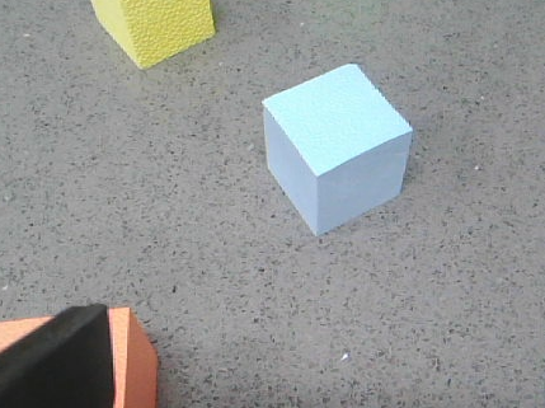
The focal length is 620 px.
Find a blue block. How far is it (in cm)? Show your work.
Location: (337, 140)
Opposite edges: (305, 81), (371, 208)
Apparent span = √((371 - 305)² + (208 - 81)²) = 143 px
True span ≈ 8.1 cm
Distance = focal length · true span / apparent span = 620 · 8.1 / 143 = 35.1 cm
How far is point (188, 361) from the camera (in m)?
0.315
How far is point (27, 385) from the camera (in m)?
0.076
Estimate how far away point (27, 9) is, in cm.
45.7
